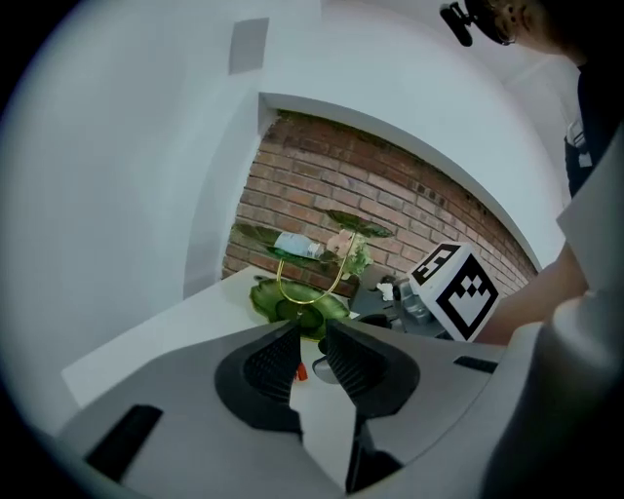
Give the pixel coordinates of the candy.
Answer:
[301, 370]

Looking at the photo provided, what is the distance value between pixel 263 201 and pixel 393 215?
1.743 feet

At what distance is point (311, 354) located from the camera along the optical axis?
23.8cm

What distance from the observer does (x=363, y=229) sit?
29.1cm

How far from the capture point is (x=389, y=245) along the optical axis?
57.0 centimetres

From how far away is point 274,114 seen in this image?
0.506 metres

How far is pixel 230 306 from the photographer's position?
0.951 ft

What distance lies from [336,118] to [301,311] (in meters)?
0.678

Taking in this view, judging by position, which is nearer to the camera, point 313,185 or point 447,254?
point 447,254

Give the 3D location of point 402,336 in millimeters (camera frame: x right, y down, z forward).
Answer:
(48, 47, 65)

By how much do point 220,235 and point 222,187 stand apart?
0.624ft

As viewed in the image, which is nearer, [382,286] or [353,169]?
[382,286]

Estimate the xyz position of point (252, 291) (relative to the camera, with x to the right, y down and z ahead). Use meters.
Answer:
(-0.132, 0.092, 0.298)

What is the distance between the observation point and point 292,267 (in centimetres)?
58.0

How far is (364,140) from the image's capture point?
0.526 m

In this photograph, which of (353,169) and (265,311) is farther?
(353,169)

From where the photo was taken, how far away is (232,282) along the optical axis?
1.292 ft

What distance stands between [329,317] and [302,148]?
0.621 m
